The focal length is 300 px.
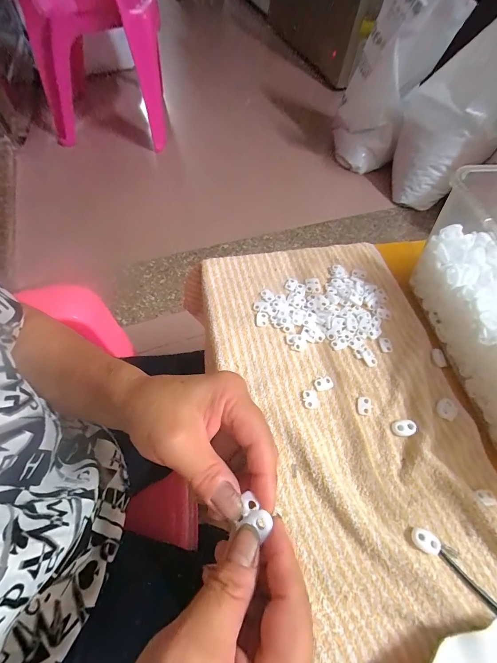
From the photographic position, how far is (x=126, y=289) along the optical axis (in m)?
0.97

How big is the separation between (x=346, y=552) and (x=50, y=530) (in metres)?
0.22

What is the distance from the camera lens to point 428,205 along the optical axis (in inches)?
52.92

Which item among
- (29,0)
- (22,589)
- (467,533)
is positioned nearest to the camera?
(22,589)

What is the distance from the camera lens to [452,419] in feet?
1.00

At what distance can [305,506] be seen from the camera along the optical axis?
0.26 meters

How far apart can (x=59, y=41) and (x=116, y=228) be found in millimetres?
775

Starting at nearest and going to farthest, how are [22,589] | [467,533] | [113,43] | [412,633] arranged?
[22,589] → [412,633] → [467,533] → [113,43]

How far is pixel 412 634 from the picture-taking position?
0.730 ft

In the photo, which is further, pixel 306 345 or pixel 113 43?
pixel 113 43

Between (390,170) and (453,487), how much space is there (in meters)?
1.64

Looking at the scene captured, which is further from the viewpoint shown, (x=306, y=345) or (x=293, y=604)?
(x=306, y=345)

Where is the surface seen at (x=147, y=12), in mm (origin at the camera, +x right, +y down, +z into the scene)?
(-360, -1142, 1074)

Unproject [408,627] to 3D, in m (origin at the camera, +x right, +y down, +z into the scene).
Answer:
(0.119, 0.221, 0.224)

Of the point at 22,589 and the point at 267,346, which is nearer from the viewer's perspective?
the point at 22,589

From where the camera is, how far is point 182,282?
1.00 metres

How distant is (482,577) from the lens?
243 mm

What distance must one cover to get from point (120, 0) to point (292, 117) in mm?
851

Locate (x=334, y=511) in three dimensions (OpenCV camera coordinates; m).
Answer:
(0.074, 0.154, 0.256)

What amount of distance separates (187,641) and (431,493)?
0.793 ft

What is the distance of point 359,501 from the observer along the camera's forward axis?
264mm

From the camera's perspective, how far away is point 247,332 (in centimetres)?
34.4

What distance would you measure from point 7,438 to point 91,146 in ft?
5.86
